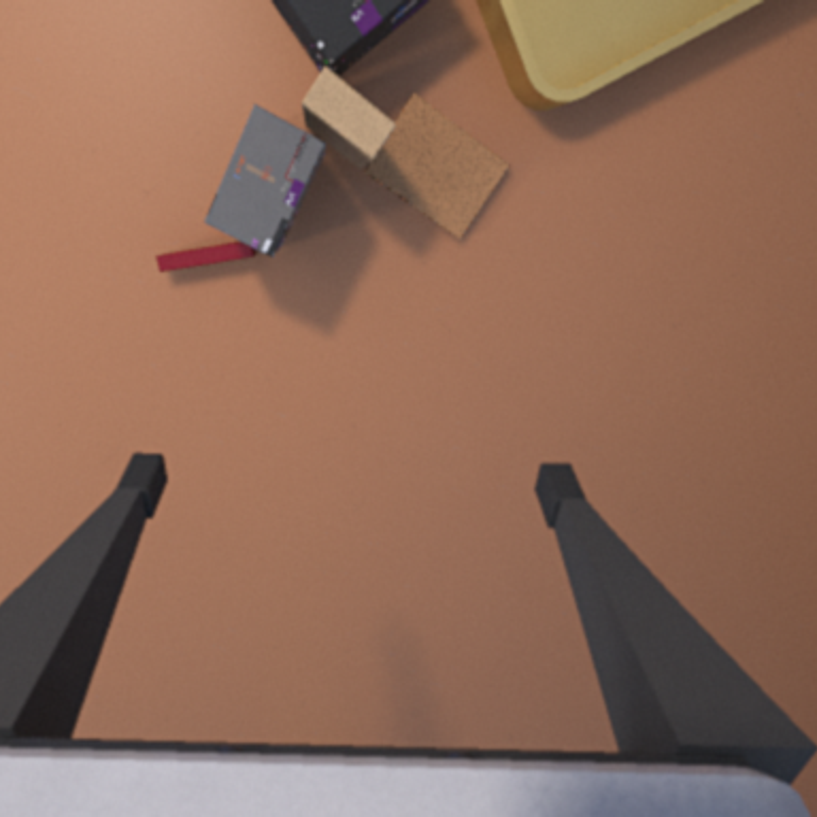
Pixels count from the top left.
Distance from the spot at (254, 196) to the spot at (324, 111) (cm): 5.0 cm
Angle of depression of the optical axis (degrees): 70°
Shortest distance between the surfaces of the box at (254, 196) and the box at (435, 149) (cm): 2.6 cm
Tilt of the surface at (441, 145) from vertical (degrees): 90°
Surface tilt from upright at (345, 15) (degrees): 90°
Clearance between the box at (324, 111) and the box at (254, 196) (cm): 0.7 cm
